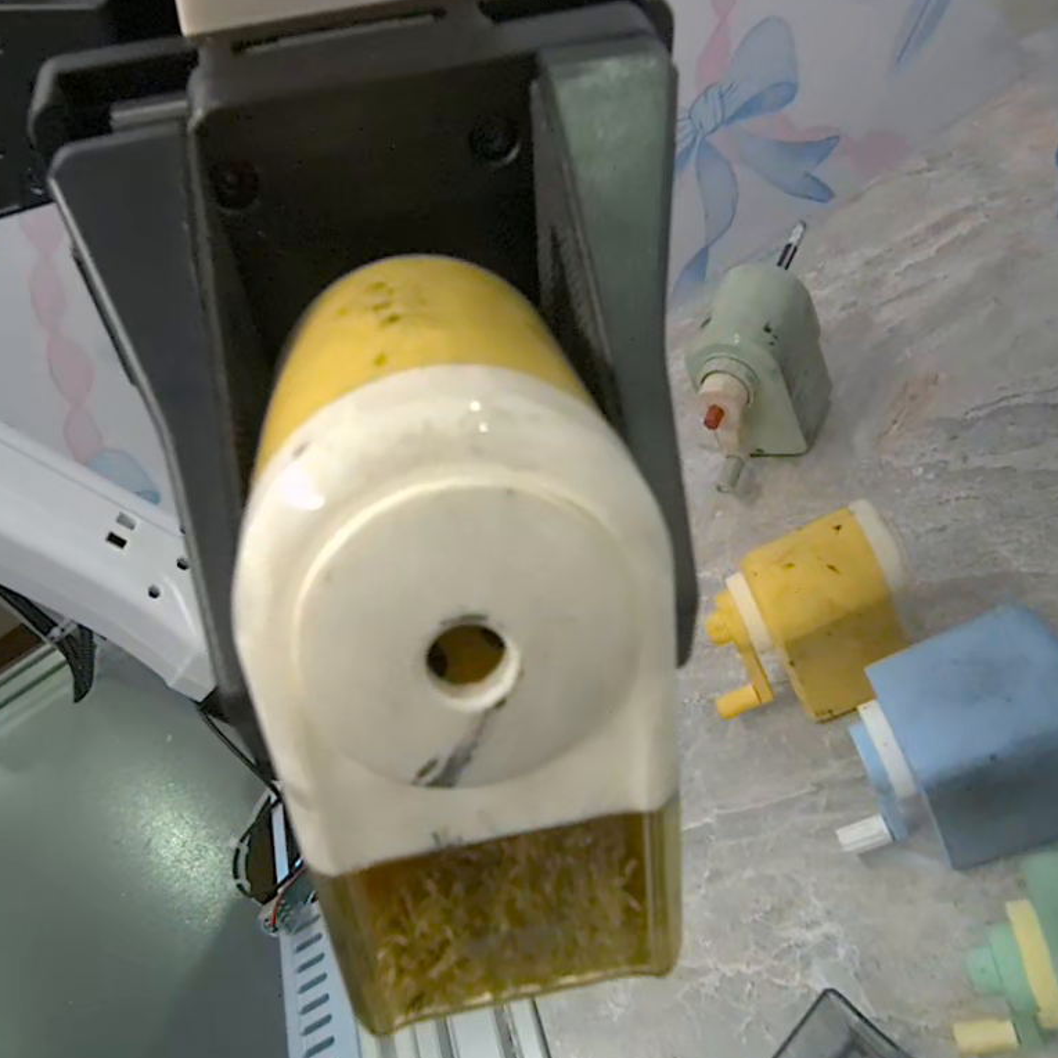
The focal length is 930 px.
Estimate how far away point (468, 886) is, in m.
0.115
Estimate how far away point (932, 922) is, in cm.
36.5
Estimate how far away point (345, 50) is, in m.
0.136
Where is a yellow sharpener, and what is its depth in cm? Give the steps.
Position in the image: (456, 547)
Endpoints: (247, 676), (672, 584)
Span in pixels = √((672 - 247)² + (676 - 584)²) = 435 px
Physical span ≈ 4.4 cm
Distance = focal length × physical span / span in pixels = 930 × 4.4 / 435 = 9.4 cm
